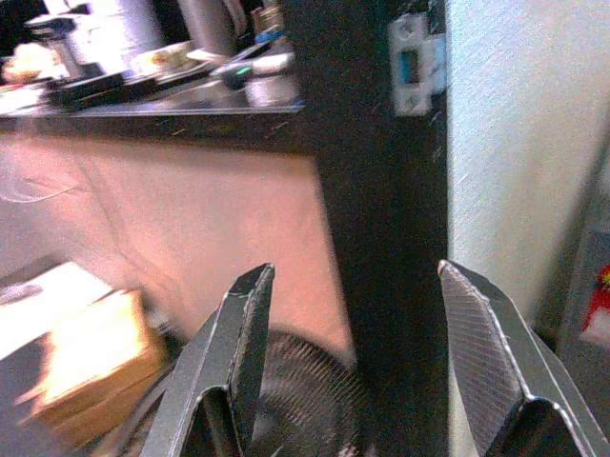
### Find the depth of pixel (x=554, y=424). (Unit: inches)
Approximately 2.5 in.

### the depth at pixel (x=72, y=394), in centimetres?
Its depth is about 86.8 cm.

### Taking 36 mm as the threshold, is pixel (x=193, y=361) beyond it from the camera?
Yes.

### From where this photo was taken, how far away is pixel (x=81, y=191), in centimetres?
Roughly 90.9 cm.

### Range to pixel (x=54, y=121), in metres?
0.861 m or so.

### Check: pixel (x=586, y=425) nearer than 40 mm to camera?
No.

